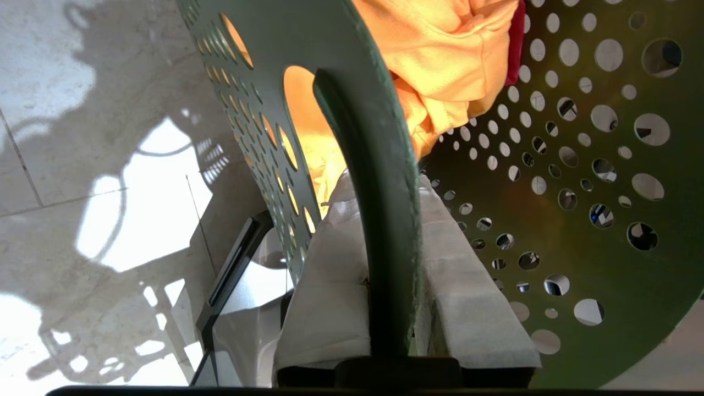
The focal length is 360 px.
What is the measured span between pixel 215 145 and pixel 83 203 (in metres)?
0.242

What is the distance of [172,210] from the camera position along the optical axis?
66.3 cm

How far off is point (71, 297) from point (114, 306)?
0.065 metres

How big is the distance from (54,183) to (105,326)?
26.0 cm

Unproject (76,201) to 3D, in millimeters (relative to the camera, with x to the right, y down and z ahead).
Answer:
(-470, -1, 599)

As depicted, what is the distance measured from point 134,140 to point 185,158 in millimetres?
88

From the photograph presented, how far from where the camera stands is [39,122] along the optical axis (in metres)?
0.578

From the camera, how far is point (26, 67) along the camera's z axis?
0.571m

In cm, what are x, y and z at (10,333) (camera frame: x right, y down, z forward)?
(-54.8, 21.1, 56.4)

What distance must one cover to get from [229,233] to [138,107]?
0.282m

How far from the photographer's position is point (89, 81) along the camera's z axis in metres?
0.608

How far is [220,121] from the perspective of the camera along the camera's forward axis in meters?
0.699

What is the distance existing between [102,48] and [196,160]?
24.3cm

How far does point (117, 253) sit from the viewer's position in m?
0.625

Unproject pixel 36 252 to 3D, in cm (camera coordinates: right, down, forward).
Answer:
(-51.8, 8.4, 57.4)

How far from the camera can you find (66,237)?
592 mm

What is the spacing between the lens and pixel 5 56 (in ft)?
1.840

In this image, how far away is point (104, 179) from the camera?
24.27 inches
